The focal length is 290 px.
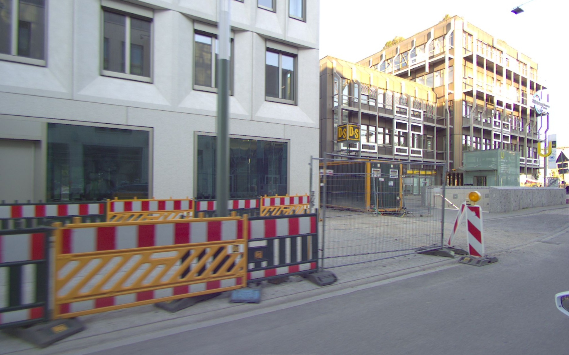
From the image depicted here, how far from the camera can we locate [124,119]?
8.29 m

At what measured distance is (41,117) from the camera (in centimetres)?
742

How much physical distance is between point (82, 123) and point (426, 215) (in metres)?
14.4

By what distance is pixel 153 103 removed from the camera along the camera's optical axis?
8639 mm

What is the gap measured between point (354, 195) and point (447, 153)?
25.6 m

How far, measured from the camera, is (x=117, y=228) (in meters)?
7.44

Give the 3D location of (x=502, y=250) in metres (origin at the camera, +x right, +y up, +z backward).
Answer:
(5.23, -1.65, -7.07)

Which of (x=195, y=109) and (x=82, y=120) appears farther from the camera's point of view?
(x=195, y=109)

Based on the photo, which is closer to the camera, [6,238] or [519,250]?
[6,238]

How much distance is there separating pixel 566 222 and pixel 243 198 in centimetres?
1283

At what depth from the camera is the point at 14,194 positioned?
7.36m

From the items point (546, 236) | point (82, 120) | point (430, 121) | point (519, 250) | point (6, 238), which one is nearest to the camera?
point (6, 238)

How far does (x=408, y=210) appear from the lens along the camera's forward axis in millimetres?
16504

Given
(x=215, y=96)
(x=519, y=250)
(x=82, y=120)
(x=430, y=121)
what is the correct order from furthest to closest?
(x=430, y=121) > (x=82, y=120) > (x=519, y=250) > (x=215, y=96)

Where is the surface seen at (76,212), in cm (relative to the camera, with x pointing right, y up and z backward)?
(-503, -75, -697)

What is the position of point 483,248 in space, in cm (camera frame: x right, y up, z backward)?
(476, -161, -707)

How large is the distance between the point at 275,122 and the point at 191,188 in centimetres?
372

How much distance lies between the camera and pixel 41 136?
24.3ft

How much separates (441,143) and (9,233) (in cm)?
3924

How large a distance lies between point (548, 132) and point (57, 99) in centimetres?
6005

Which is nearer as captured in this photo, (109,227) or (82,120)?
(109,227)

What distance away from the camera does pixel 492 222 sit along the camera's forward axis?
1183cm

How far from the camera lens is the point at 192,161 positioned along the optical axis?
921cm
